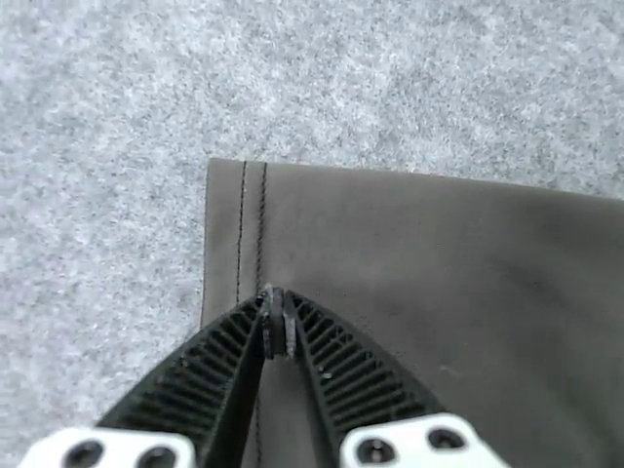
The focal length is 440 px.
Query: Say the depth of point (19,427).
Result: 14.1 cm
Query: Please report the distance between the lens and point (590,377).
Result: 13.3 cm
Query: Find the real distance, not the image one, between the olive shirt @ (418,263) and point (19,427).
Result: 13.8 cm
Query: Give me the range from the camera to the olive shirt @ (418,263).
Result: 14.2 cm
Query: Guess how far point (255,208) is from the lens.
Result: 14.5 cm
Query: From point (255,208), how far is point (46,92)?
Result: 8.7 cm
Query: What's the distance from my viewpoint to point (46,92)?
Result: 15.8 cm
